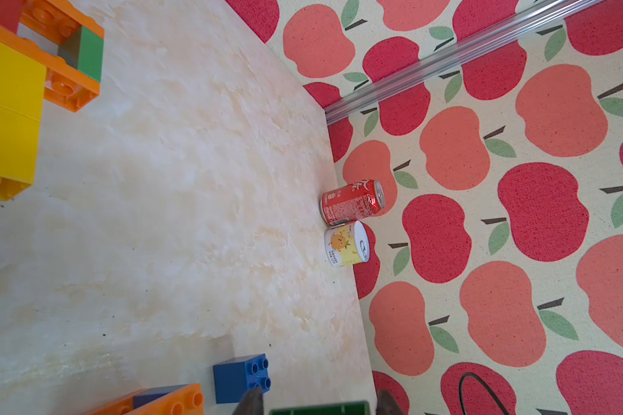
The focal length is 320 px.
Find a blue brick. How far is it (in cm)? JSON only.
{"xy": [240, 380], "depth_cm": 27.9}
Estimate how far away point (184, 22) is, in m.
0.388
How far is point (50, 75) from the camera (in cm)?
20.8
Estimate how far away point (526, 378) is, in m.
0.595
